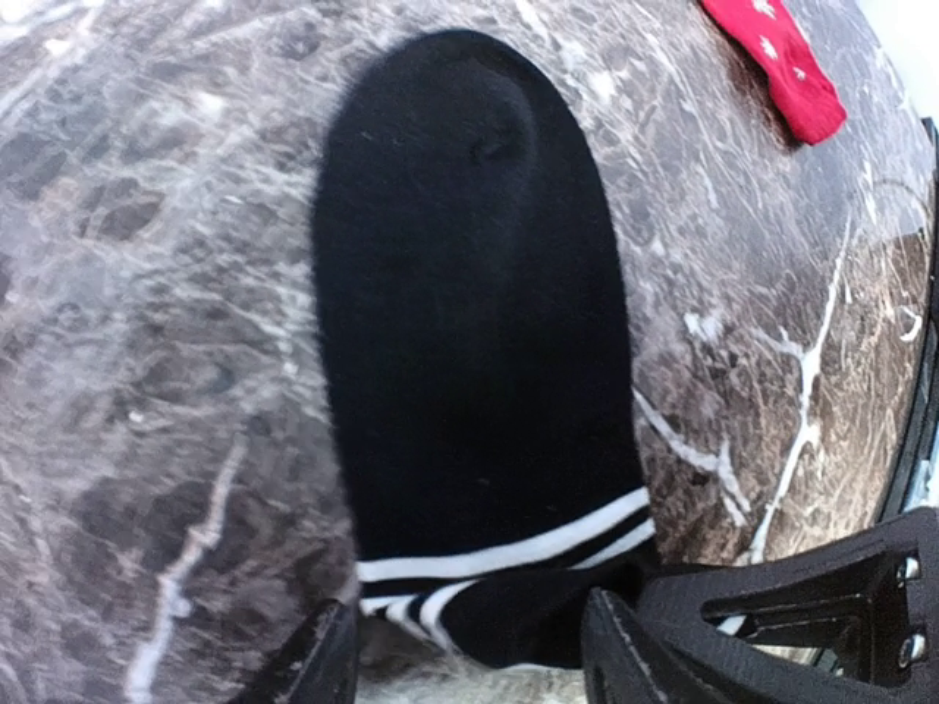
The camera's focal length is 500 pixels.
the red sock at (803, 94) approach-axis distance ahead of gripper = 14.8 cm
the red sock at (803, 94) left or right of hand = right
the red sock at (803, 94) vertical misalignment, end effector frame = 12.7 cm up
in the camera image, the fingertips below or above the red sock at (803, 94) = below
